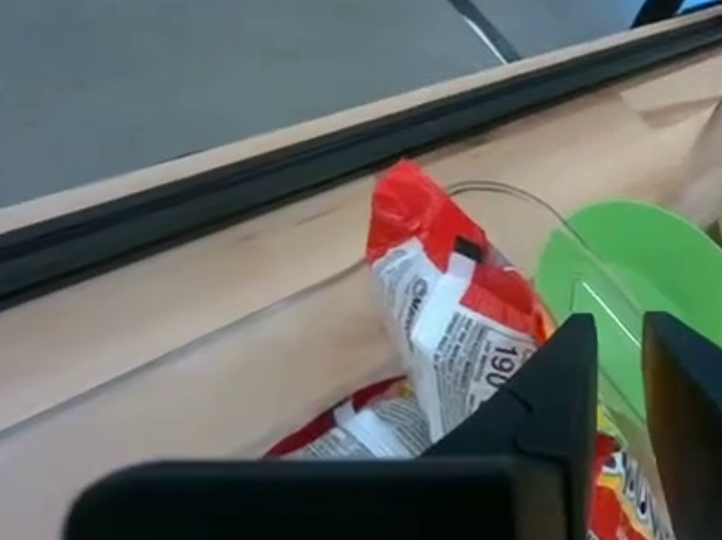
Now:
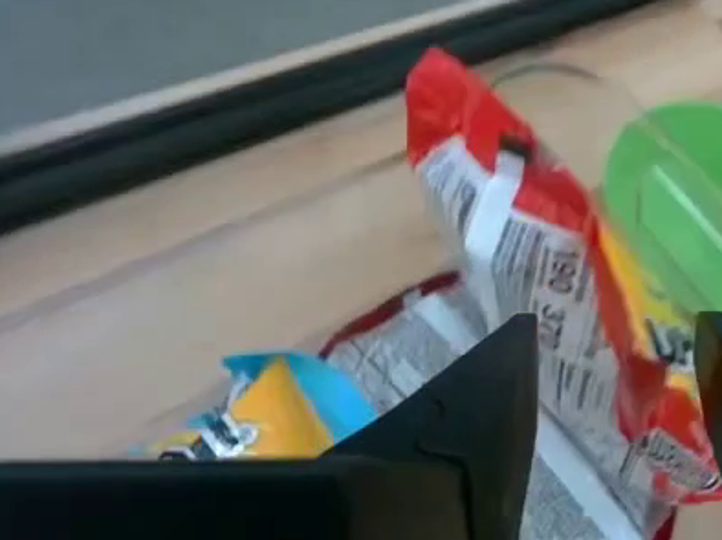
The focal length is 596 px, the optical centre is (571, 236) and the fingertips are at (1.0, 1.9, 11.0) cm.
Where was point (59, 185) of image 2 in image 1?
out of view
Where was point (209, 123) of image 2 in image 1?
[124, 227]
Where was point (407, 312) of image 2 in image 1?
[338, 429]
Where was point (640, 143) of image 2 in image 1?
[566, 250]
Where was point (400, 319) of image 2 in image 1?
[331, 437]
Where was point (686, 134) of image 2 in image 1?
[613, 231]
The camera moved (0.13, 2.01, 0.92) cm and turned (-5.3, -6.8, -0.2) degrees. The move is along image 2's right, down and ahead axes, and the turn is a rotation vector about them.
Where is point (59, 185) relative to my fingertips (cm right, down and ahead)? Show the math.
Match in image 1: out of view, so can't triangulate
Depth by eye ≈ 22.5 cm
Right of the camera ≈ -19.6 cm
Down from the camera ≈ -2.0 cm
From the fingertips = (right, down, depth) - fingertips = (-19.6, -2.0, 22.5) - (1.0, 1.9, 11.0) = (-20.6, -3.9, 11.5) cm
Is that point where the fingertips would close? no
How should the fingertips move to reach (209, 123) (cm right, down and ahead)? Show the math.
Match in image 1: (124, 227)
Lens distortion: small
With the camera's turn undone = (124, 227) rotated by (5.3, 6.8, 0.2) degrees = (224, 173)
Parallax in y = 173 - 123 = 50 px
Pixels from centre = 173 - 236 = -63 px
Depth = (focal length · move down - pixels from centre · move ahead) / parallax = (596 · 2.01 - (-63) · 0.92) / 50 = (1197.96 - (-57.96)) / 50 = 1255.92 / 50 = 25.1 cm
Right of the camera ≈ -15.4 cm
Down from the camera ≈ -4.9 cm
From the fingertips = (right, down, depth) - fingertips = (-15.4, -4.9, 25.1) - (1.0, 1.9, 11.0) = (-16.4, -6.8, 14.1) cm
Is that point where the fingertips would close? no
